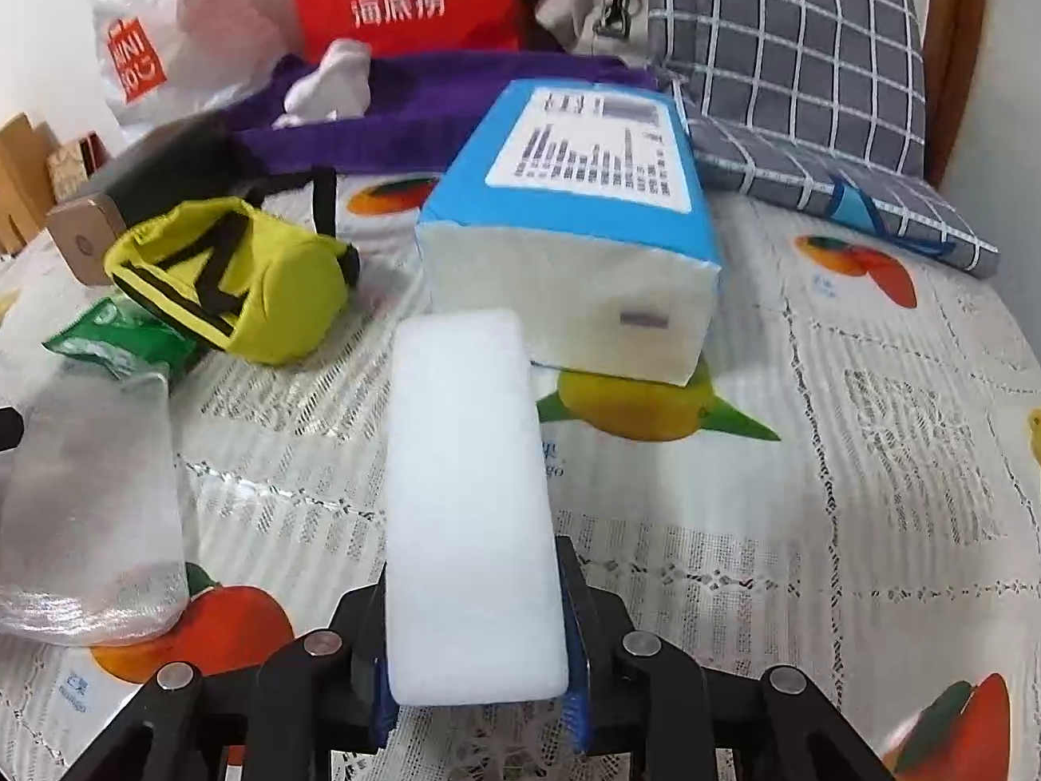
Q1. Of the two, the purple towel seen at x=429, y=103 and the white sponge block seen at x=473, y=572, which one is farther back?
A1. the purple towel

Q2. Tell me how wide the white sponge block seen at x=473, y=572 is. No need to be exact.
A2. 0.03m

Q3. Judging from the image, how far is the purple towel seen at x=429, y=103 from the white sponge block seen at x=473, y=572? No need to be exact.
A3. 0.41m

